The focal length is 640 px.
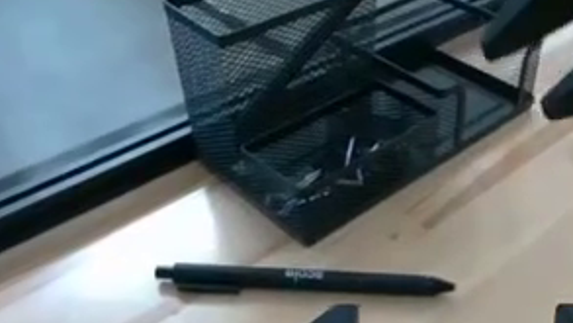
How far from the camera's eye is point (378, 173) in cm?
34.6

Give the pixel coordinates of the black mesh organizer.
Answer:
[319, 92]

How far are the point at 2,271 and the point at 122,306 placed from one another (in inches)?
2.69

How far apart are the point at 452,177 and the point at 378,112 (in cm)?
5.9

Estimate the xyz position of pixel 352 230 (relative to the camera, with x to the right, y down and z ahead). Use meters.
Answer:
(0.036, 0.037, 0.338)

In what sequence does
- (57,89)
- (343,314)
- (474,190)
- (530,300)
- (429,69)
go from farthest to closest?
1. (57,89)
2. (429,69)
3. (474,190)
4. (530,300)
5. (343,314)

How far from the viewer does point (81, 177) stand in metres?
0.367

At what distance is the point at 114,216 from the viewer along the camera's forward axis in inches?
14.31

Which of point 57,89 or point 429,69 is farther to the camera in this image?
point 57,89

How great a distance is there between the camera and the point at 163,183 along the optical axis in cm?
38.4

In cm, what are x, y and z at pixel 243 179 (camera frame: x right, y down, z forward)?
(-2.2, 1.0, 35.7)

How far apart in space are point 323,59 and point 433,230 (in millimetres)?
112

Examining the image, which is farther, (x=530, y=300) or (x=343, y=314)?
(x=530, y=300)

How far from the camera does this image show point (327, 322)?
0.094 m

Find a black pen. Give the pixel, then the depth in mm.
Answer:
[304,278], 306 mm

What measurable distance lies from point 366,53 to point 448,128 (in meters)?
0.065

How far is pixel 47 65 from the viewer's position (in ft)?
7.614

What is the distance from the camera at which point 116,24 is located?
2549 mm

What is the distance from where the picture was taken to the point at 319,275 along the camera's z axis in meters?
0.306
